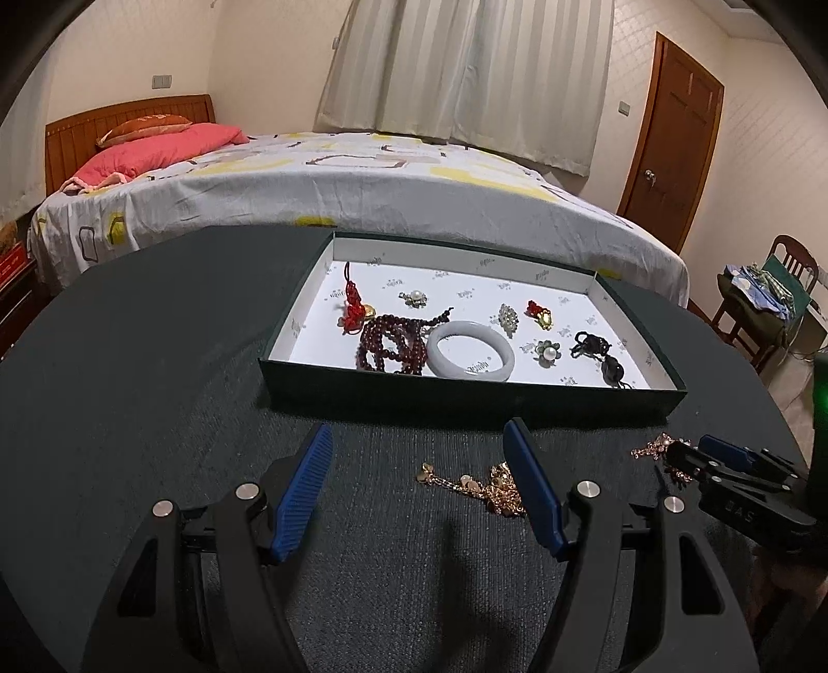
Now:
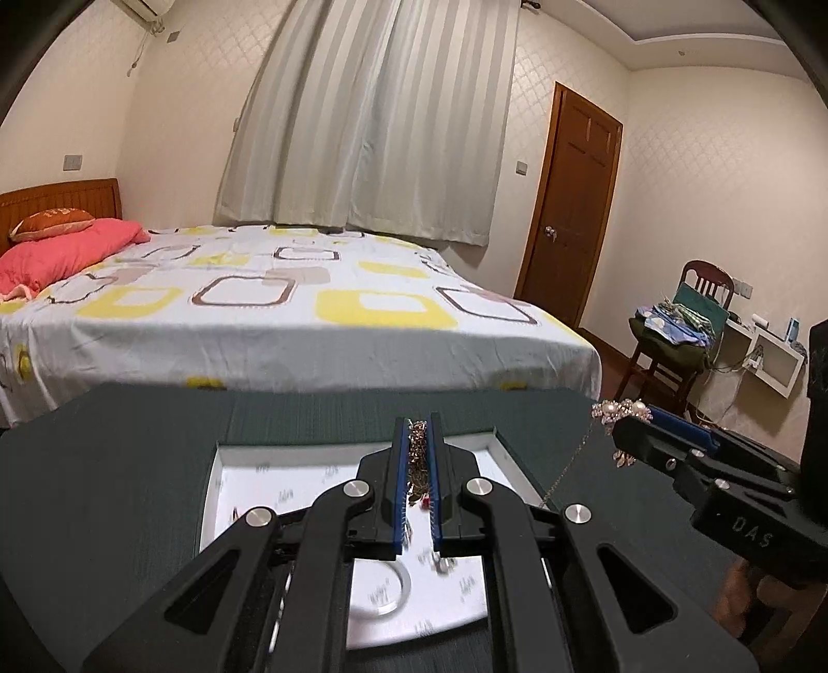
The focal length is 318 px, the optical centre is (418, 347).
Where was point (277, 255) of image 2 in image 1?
[385, 148]
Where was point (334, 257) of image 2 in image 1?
[441, 154]
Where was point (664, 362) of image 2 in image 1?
[746, 327]
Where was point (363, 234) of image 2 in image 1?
[466, 148]
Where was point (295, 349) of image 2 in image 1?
[410, 196]
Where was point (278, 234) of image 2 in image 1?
[382, 138]
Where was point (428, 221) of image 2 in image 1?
[530, 144]
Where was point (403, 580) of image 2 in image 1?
[505, 358]
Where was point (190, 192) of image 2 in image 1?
[289, 103]
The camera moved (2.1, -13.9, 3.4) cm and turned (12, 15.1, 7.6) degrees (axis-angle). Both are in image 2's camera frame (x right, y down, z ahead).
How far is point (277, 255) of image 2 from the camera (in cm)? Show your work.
In image 1: (385, 148)
Lens distortion: too large to triangulate
Estimated depth ≈ 95.4 cm
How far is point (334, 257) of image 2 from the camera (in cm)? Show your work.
In image 1: (441, 154)
Lens distortion: too large to triangulate
Estimated depth ≈ 102.9 cm
